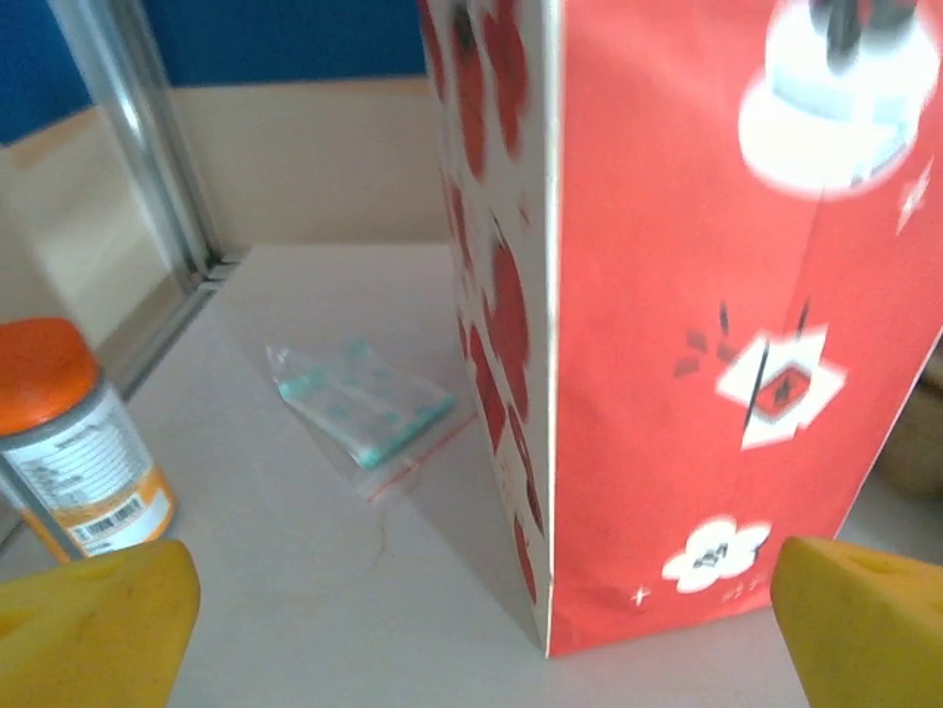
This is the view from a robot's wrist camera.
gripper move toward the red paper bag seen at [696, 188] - right 42 millimeters; up 52 millimeters; forward 46 millimeters
